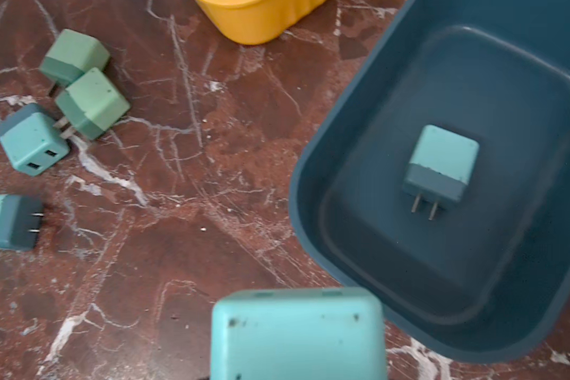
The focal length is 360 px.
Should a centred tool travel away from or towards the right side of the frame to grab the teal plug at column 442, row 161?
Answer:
towards
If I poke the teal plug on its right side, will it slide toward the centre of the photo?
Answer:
yes
